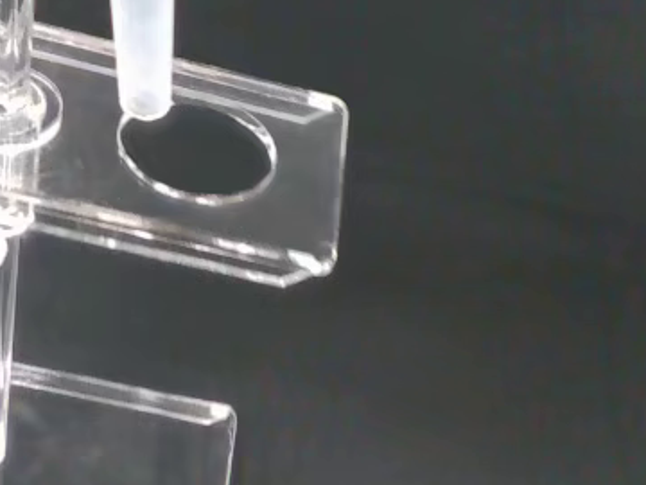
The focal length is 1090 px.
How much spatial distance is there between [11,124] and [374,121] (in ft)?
1.264

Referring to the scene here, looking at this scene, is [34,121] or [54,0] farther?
[54,0]

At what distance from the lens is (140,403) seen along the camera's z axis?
1.546 ft

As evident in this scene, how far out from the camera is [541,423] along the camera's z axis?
1.722ft

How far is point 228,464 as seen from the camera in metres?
0.461

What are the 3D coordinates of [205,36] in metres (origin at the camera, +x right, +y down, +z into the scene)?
(-0.071, -0.124, 0.671)

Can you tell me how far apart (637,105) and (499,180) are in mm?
147

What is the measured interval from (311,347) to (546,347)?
4.92 inches

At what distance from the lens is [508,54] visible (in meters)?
0.742

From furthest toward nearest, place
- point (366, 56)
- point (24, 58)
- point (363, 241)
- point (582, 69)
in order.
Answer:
point (582, 69) > point (366, 56) > point (363, 241) > point (24, 58)

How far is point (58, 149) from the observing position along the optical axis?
0.955 ft

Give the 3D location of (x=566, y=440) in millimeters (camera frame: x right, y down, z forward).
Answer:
(115, 94, 522)

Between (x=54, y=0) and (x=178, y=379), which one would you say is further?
(x=54, y=0)

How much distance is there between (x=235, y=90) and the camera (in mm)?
329

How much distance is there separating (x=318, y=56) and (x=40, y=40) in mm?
388

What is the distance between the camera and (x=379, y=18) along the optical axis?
73.4 centimetres

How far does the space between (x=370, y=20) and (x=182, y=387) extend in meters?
0.335

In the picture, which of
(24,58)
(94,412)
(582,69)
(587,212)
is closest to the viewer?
(24,58)

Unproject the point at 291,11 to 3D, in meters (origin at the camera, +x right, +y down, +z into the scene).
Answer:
(-0.020, -0.147, 0.713)

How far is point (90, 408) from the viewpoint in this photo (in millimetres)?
462

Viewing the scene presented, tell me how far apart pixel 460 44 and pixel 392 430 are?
0.325 meters

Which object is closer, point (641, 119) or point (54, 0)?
point (54, 0)

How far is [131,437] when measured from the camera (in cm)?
45.7
